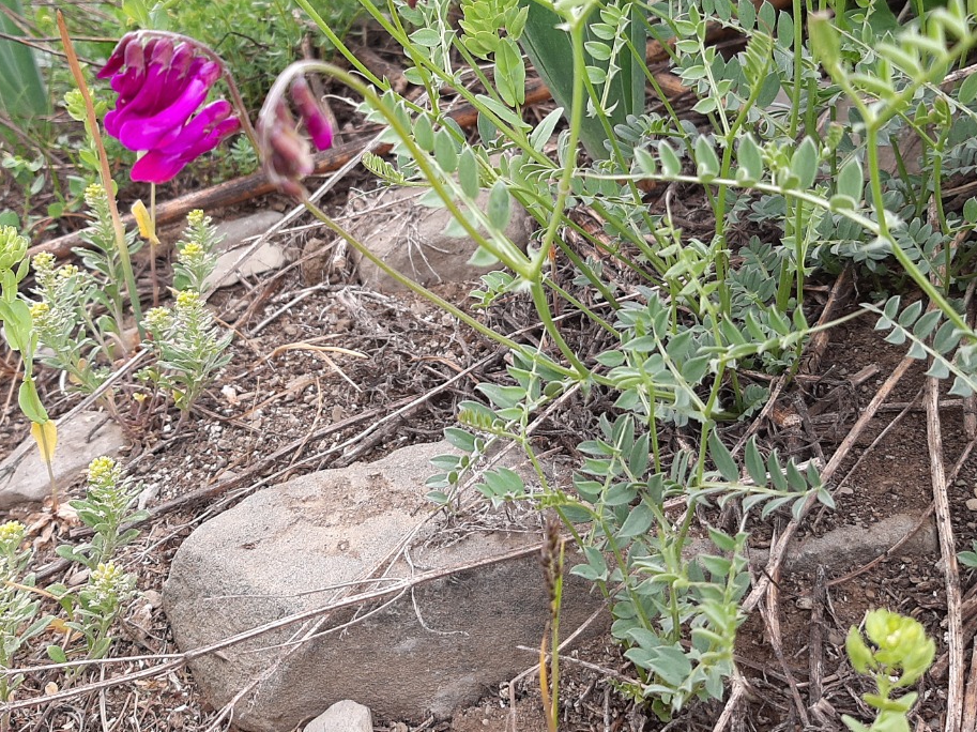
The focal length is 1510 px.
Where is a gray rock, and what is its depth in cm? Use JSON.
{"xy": [420, 242], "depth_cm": 73.8}
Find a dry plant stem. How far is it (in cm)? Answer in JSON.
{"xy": [186, 204], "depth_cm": 82.8}
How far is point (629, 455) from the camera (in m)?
0.53
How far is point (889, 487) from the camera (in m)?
0.57
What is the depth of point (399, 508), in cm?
60.0
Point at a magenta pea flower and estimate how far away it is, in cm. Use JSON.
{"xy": [165, 102], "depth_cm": 53.2}
